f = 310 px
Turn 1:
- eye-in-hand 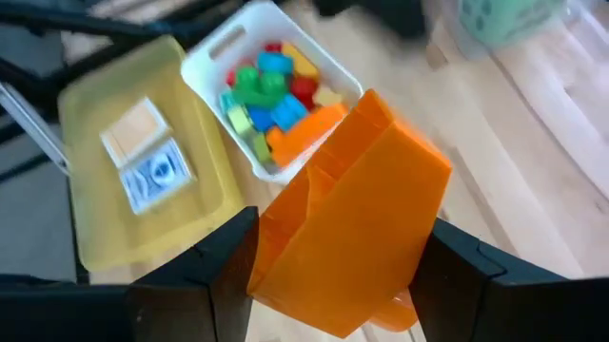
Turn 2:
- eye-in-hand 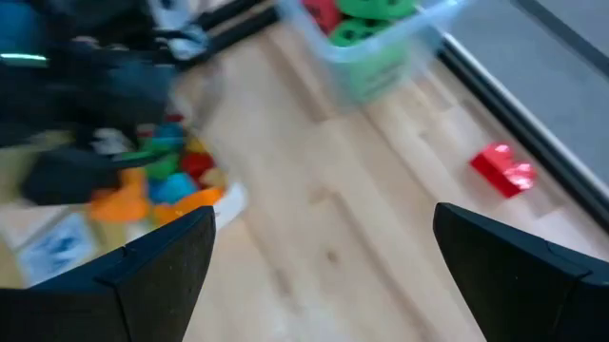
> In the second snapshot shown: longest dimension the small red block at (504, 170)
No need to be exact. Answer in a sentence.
That's around 6 cm.
